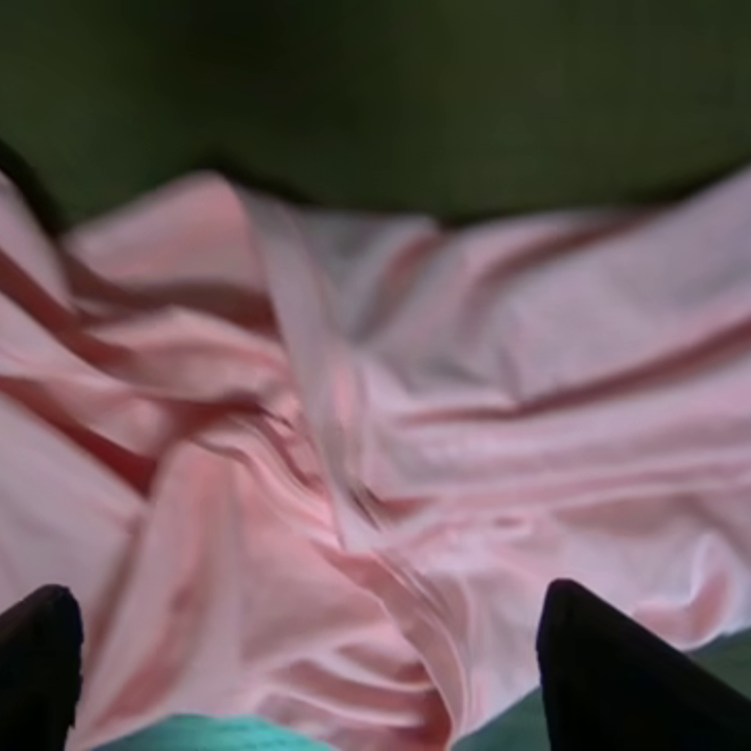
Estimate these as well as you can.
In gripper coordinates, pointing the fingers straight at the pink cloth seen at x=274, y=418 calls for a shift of 7 mm to the left and 55 mm down.
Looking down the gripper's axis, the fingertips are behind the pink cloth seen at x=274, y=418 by 154 mm.
